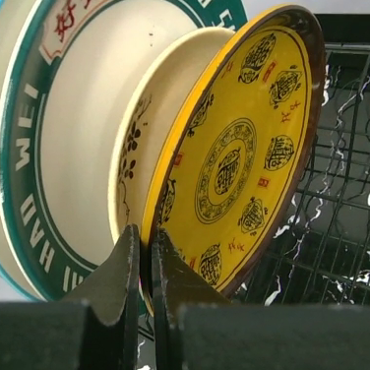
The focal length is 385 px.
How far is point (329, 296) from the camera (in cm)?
40.6
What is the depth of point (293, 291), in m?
0.423
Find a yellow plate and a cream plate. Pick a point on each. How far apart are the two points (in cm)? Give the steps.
Yellow plate: pixel (238, 153), depth ≈ 20.1 cm
Cream plate: pixel (154, 94), depth ≈ 18.1 cm
Offset across the image ≈ 5.1 cm
Depth offset = 20.1 − 18.1 = 2.0 cm
Straight-line distance = √(offset across the image² + depth offset²) = √(5.1² + 2.0²) = 5.5 cm
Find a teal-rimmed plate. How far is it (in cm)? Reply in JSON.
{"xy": [61, 144], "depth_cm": 16.6}
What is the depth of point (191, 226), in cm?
19.4
